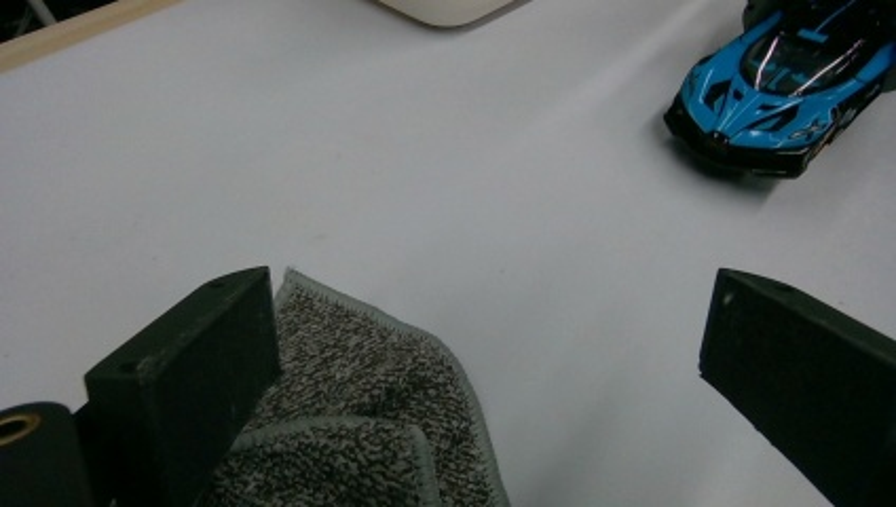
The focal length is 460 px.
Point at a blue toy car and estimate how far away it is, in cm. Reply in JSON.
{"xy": [787, 85], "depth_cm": 21.4}
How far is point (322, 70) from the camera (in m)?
0.289
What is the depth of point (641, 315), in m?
0.182
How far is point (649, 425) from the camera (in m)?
0.156
